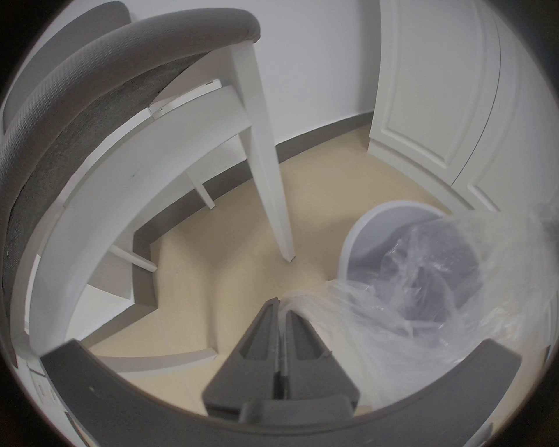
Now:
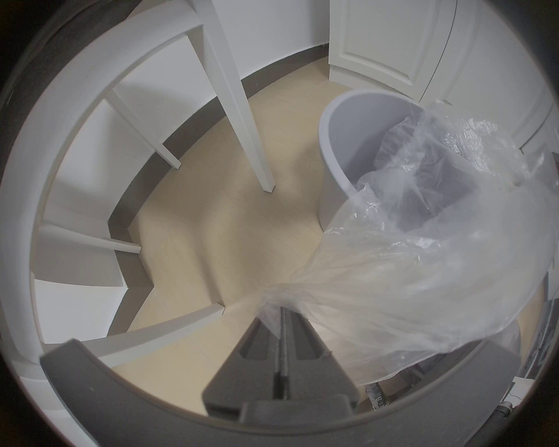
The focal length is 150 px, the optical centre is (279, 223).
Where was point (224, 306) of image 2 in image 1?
[217, 353]
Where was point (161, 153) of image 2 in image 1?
[199, 191]
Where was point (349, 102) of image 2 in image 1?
[378, 215]
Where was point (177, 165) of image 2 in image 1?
[211, 205]
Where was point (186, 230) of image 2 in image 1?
[203, 271]
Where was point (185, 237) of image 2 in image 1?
[200, 277]
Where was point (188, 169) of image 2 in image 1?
[219, 212]
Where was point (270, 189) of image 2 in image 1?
[289, 259]
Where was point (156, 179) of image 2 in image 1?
[189, 211]
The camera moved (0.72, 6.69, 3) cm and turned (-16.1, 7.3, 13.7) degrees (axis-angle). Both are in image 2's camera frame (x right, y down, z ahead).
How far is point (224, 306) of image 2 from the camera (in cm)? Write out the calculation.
Same point in image 1: (217, 353)
Lens distortion: too large to triangulate
Depth by eye: about 32.1 cm
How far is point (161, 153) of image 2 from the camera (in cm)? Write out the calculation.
Same point in image 1: (199, 191)
Lens distortion: too large to triangulate
Depth by eye: about 37.1 cm
